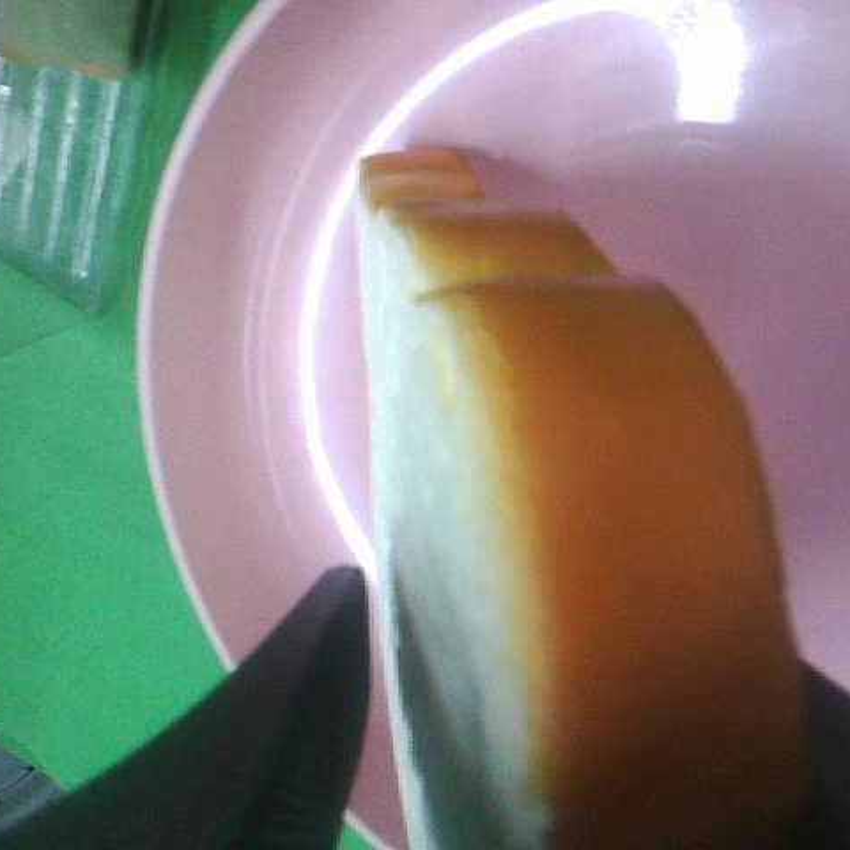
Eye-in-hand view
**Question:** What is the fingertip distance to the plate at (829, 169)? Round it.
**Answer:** Approximately 9 cm.

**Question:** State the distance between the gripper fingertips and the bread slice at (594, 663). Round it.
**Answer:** 6 cm, roughly.

